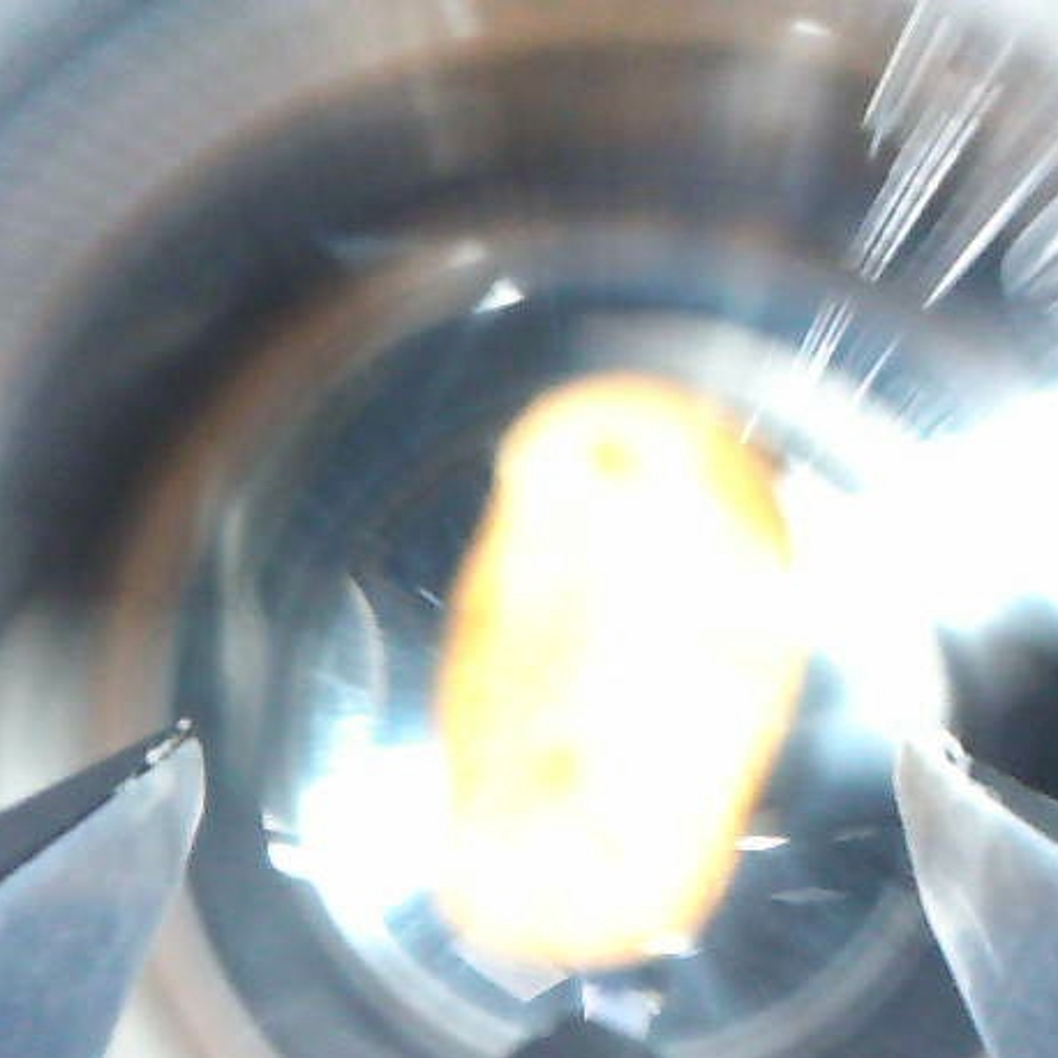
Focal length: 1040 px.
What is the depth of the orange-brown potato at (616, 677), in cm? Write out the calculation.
True size ~ 5.6 cm
Edges: (442, 646), (792, 710)
Size in the image = sqrt((792 - 442)**2 + (710 - 646)**2) = 356 px
Distance from the camera = focal length * true size / size in the image = 1040 * 5.6 / 356 = 16.4 cm
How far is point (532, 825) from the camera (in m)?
0.152
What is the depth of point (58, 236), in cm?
17.6
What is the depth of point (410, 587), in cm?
21.1
